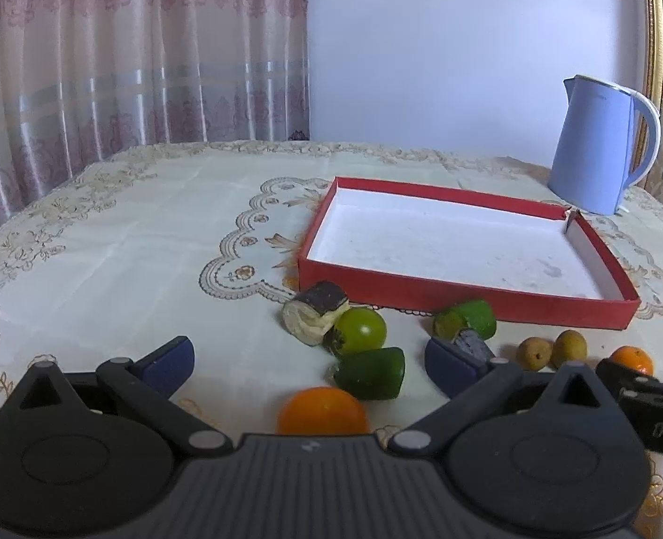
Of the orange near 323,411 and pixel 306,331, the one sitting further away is pixel 306,331.
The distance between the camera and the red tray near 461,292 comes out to 235 millimetres.
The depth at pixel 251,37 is 977 millimetres.
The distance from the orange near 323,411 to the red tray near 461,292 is 136 millimetres.
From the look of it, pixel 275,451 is 58 millimetres from the camera.
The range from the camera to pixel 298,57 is 1154 millimetres.
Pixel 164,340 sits 219 millimetres from the camera.
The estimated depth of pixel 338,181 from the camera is 397 millimetres.
